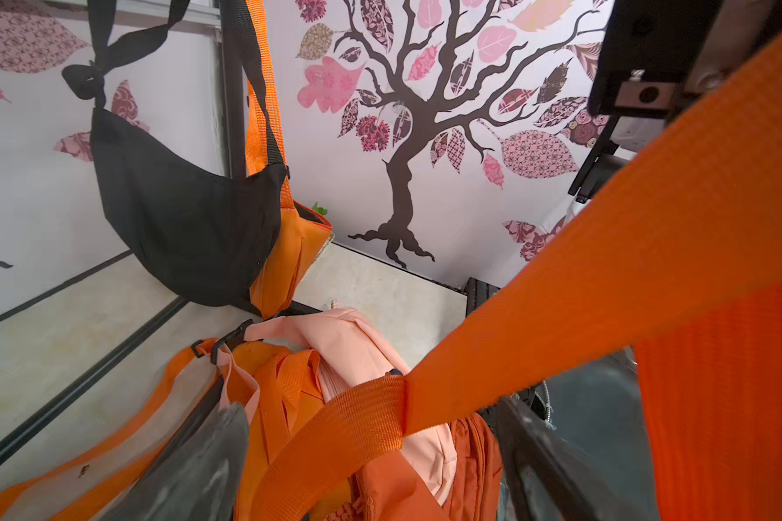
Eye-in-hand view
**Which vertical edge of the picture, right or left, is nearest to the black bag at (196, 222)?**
left

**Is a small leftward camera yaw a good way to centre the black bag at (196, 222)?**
yes

